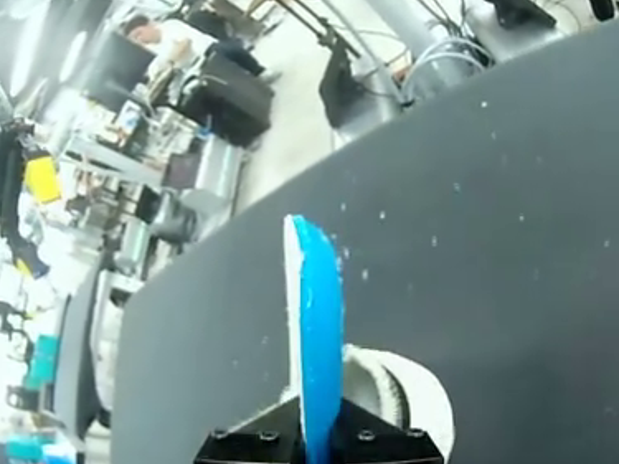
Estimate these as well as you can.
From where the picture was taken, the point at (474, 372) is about 14.4 cm away.
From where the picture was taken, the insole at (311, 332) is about 8.2 cm away.
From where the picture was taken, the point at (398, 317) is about 18.7 cm away.
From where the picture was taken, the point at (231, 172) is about 205.1 cm away.
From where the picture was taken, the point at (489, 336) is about 14.6 cm away.
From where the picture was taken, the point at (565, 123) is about 15.3 cm away.
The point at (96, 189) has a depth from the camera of 324.2 cm.
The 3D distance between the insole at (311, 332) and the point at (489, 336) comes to 11.0 cm.
